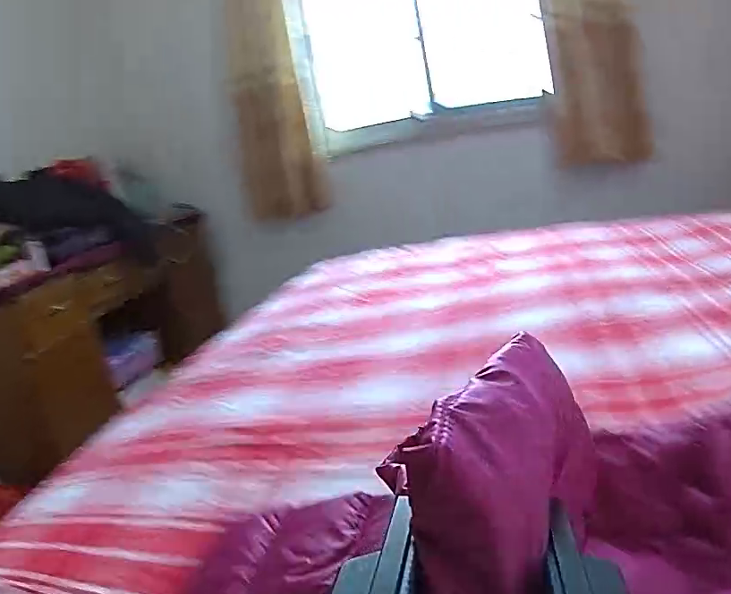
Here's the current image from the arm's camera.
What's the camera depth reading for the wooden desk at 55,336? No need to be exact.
Looks like 5 ft.

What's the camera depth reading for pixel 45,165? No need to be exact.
Looks like 6 ft.

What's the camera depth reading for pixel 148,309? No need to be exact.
Looks like 7 ft.

